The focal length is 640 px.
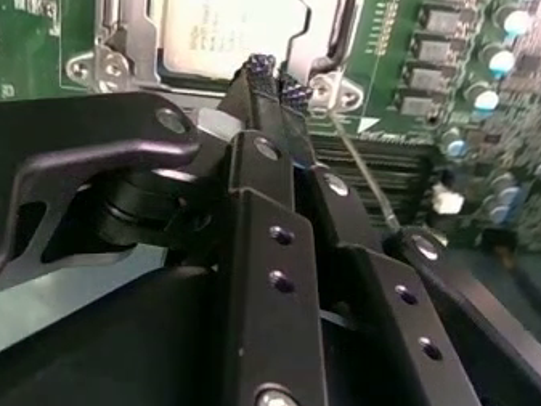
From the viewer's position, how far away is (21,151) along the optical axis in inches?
3.25

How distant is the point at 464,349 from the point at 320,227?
3.0 cm

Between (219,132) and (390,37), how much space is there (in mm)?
106

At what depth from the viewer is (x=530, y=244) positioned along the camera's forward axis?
27.4cm

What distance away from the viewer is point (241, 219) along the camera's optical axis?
92 millimetres

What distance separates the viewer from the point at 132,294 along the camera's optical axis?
0.259 ft

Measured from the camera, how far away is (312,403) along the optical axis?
6.8cm

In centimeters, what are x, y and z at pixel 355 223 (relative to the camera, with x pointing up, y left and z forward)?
(-0.4, -1.5, 11.6)

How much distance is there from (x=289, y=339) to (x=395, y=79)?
164mm

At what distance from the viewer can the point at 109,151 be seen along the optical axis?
0.10 meters

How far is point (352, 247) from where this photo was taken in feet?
0.34

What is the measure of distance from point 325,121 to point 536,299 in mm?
107

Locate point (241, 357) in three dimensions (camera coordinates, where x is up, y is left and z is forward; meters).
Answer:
(-0.016, 0.003, 0.068)

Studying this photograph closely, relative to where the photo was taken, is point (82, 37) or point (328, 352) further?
point (82, 37)

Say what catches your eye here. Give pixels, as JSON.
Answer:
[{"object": "thin wire locking lever", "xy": [368, 178]}]

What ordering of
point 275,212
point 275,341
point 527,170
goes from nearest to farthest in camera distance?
1. point 275,341
2. point 275,212
3. point 527,170

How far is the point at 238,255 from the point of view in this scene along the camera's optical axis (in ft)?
0.28

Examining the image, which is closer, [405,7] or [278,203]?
[278,203]
